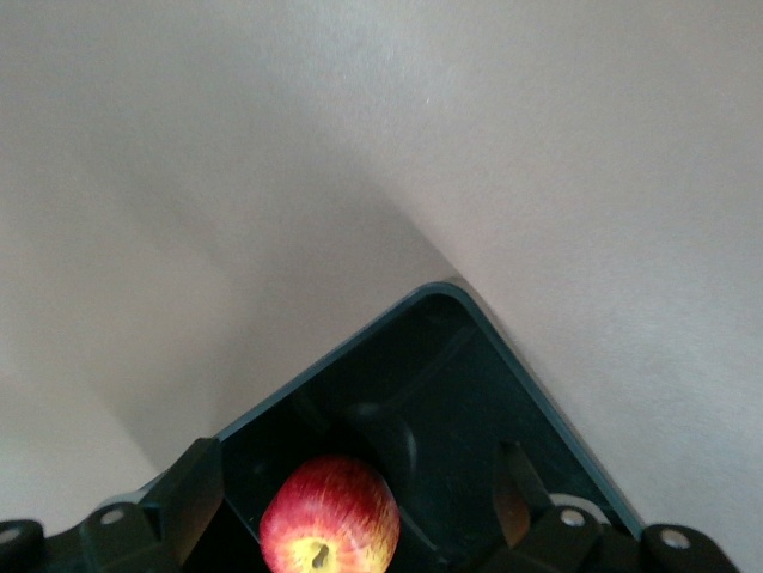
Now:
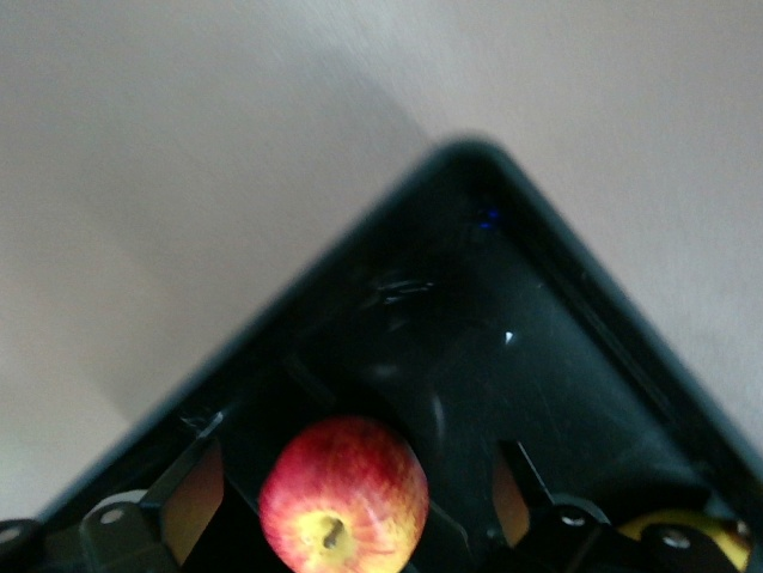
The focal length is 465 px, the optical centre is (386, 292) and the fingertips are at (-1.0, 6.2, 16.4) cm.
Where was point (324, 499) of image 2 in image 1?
[315, 528]
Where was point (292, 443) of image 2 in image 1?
[290, 479]
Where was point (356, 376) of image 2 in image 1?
[345, 415]
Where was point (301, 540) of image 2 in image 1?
[294, 560]
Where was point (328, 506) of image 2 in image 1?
[318, 534]
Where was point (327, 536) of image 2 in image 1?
[315, 558]
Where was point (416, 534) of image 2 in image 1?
[388, 558]
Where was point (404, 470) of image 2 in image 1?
[381, 506]
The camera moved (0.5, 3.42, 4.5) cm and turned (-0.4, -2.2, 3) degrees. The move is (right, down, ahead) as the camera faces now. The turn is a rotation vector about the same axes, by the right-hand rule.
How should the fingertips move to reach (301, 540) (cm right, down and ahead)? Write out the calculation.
Same point in image 1: (294, 560)
Lens distortion: small
With the camera's turn undone = (294, 560) rotated by (0.4, 2.2, -3) degrees = (327, 558)
Shift in x = 327 - 301 = 26 px
Pixels from centre = 327 - 386 = -59 px
Depth = (focal length · move right - pixels from centre · move ahead) / shift = (465 · 0.5 - (-59) · 4.5) / 26 = (232.5 - (-265.5)) / 26 = 498 / 26 = 19.2 cm
Right of the camera = (x - centre x) · depth / focal length = (301 - 386) · 19.2 / 465 = -3.5 cm
Down from the camera = (y - centre y) · depth / focal length = (540 - 292) · 19.2 / 465 = 10.2 cm
From the fingertips = (right, down, depth) - fingertips = (-3.5, 10.2, 19.2) - (-1.0, 6.2, 16.4) = (-2.5, 4.0, 2.8) cm
Would closing now pinch that exact spot? no
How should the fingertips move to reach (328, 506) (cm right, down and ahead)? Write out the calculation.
Same point in image 1: (318, 534)
Lens distortion: small
With the camera's turn undone = (318, 534) rotated by (0.4, 2.2, -3) degrees = (349, 532)
Shift in y = 532 - 506 = 26 px
Pixels from centre = 532 - 292 = 240 px
Depth = (focal length · move down - pixels from centre · move ahead) / shift = (465 · 3.42 - 240 · 4.5) / 26 = (1590.3 - 1080) / 26 = 510.3 / 26 = 19.6 cm
Right of the camera = (x - centre x) · depth / focal length = (328 - 386) · 19.6 / 465 = -2.4 cm
Down from the camera = (y - centre y) · depth / focal length = (506 - 292) · 19.6 / 465 = 9.0 cm
From the fingertips = (right, down, depth) - fingertips = (-2.4, 9.0, 19.6) - (-1.0, 6.2, 16.4) = (-1.4, 2.8, 3.2) cm
Would closing now pinch that exact spot? no
